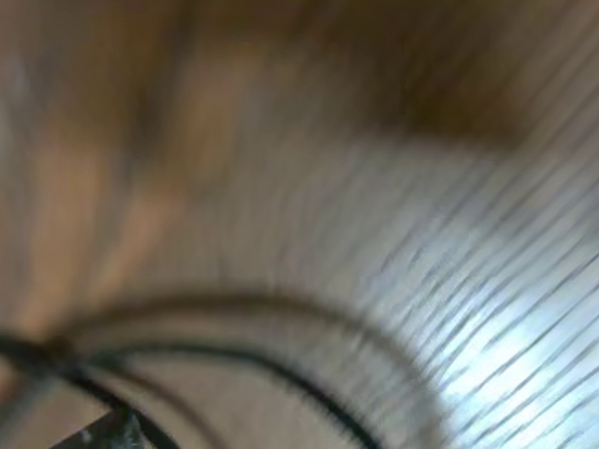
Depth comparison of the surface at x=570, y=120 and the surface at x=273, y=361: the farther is the surface at x=273, y=361.
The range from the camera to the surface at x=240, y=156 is 13 cm.
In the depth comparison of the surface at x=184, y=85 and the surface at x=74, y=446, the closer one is the surface at x=74, y=446.
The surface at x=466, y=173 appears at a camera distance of 12 cm.
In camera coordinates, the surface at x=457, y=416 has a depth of 14 cm.
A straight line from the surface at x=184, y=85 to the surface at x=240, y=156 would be 2 cm long.
